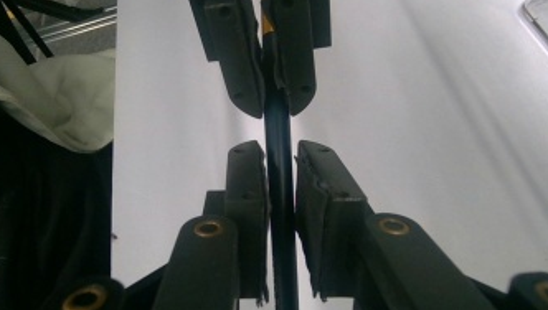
Which is farther away in this picture, the surface at <14, 137> or the surface at <188, 122>?
=> The surface at <14, 137>.
Which is farther away in this picture, the surface at <297, 15> or the surface at <449, 169>?
=> The surface at <449, 169>.
Which is farther away in this picture, the surface at <443, 58> or the surface at <372, 266>?
=> The surface at <443, 58>.
